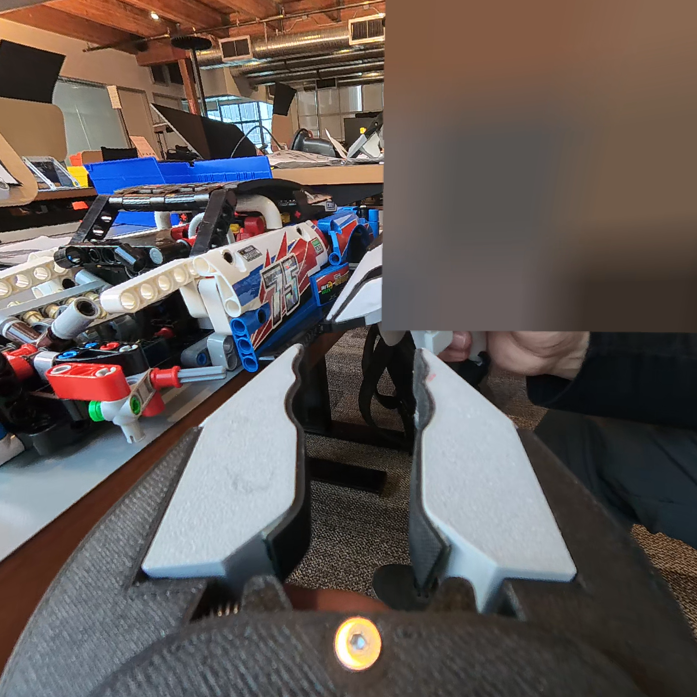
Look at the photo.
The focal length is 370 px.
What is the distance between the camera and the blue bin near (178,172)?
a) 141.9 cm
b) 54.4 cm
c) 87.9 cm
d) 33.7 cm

c

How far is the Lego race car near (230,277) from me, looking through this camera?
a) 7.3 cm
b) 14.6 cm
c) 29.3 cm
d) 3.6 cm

b

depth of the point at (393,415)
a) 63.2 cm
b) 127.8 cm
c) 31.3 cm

b

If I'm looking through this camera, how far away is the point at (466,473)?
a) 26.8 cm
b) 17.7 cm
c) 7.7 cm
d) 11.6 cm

c

